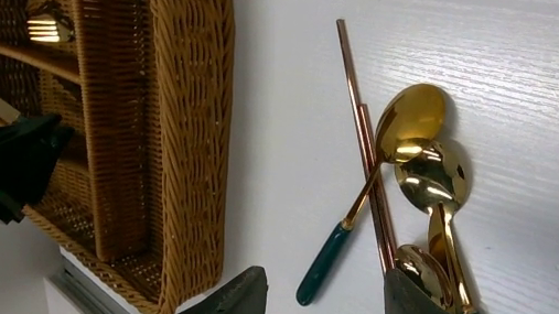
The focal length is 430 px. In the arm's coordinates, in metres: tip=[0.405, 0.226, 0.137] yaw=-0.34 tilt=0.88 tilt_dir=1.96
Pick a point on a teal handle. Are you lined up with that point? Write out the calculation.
Teal handle: pixel (314, 278)
Going straight down, the gripper lands at: (466, 213)
Error right in the image ≈ -0.104 m
Error up in the image ≈ -0.062 m
Image right, in the arm's axes = (cos(yaw), sin(yaw)) = (cos(-0.34), sin(-0.34)) = (0.943, -0.333)
Image up, in the arm's axes = (-sin(yaw), cos(yaw)) = (0.333, 0.943)
Move = error right × image right + error up × image up = -0.104 × (0.943, -0.333) + (-0.062) × (0.333, 0.943) = (-0.119, -0.024) m
New position = tip + move = (0.405, 0.226) + (-0.119, -0.024) = (0.286, 0.202) m
Length of the move = √((-0.119)² + (-0.024)²) = 0.121 m
Lined up (within 0.02 m)? 0.121 ≥ 0.02, so no
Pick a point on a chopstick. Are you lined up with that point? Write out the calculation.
Chopstick: pixel (361, 116)
Going straight down, the gripper lands at: (466, 213)
Error right in the image ≈ -0.070 m
Error up in the image ≈ 0.051 m
Image right, in the arm's axes = (cos(yaw), sin(yaw)) = (cos(-0.34), sin(-0.34)) = (0.943, -0.333)
Image up, in the arm's axes = (-sin(yaw), cos(yaw)) = (0.333, 0.943)
Move = error right × image right + error up × image up = -0.070 × (0.943, -0.333) + 0.051 × (0.333, 0.943) = (-0.049, 0.071) m
New position = tip + move = (0.405, 0.226) + (-0.049, 0.071) = (0.356, 0.297) m
Length of the move = √((-0.049)² + 0.071²) = 0.086 m
Lined up (within 0.02 m)? 0.086 ≥ 0.02, so no
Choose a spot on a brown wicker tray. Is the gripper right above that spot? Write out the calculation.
Brown wicker tray: pixel (133, 202)
Going straight down, the gripper lands at: (466, 213)
Error right in the image ≈ -0.329 m
Error up in the image ≈ -0.036 m, after correcting for the viewing angle (in raw pixels, the point is above the landing spot)
Image right, in the arm's axes = (cos(yaw), sin(yaw)) = (cos(-0.34), sin(-0.34)) = (0.943, -0.333)
Image up, in the arm's axes = (-sin(yaw), cos(yaw)) = (0.333, 0.943)
Move = error right × image right + error up × image up = -0.329 × (0.943, -0.333) + (-0.036) × (0.333, 0.943) = (-0.322, 0.076) m
New position = tip + move = (0.405, 0.226) + (-0.322, 0.076) = (0.083, 0.302) m
Length of the move = √((-0.322)² + 0.076²) = 0.331 m
Lined up (within 0.02 m)? 0.331 ≥ 0.02, so no
